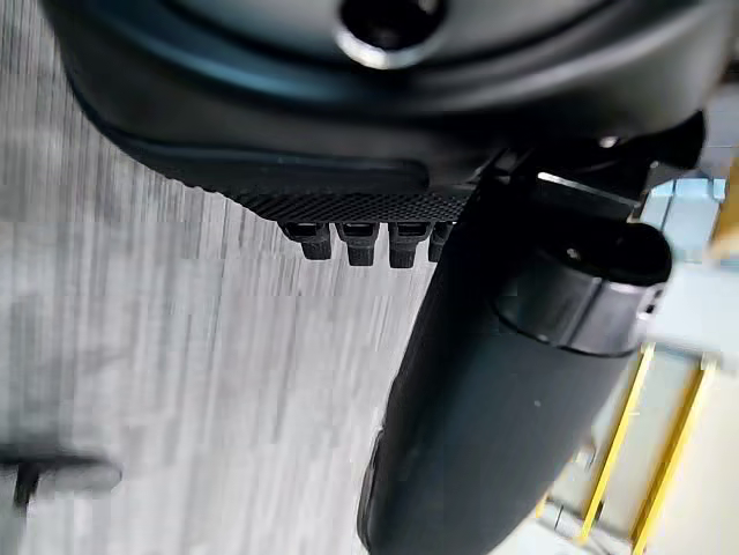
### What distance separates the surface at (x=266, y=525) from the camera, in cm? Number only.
98.2

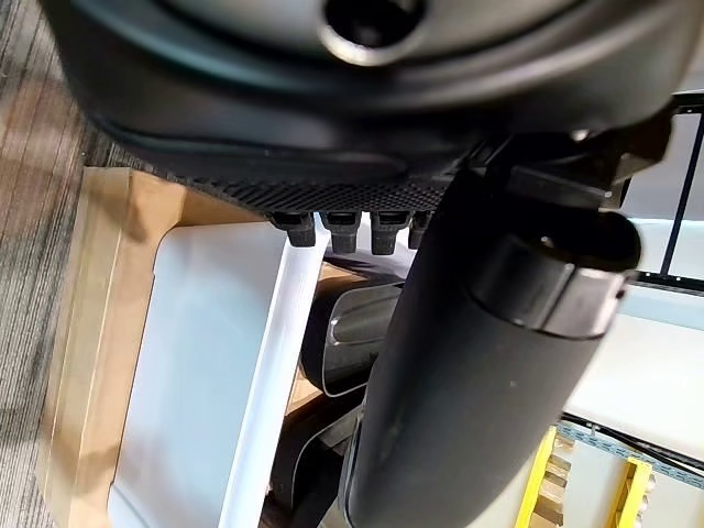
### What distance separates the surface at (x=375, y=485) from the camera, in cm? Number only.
9.6

